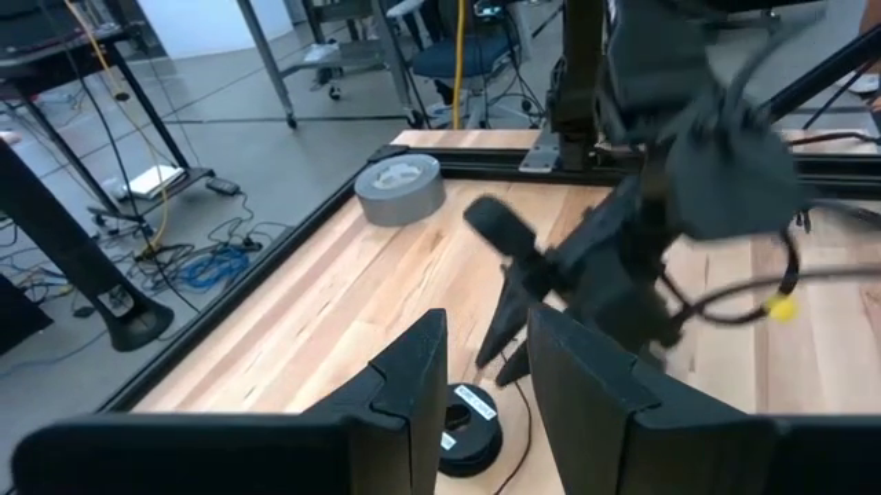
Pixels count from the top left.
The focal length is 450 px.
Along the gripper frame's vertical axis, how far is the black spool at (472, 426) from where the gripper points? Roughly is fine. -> down 8 in
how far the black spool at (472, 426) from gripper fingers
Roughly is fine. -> roughly 11 in
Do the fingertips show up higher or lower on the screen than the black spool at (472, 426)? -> higher
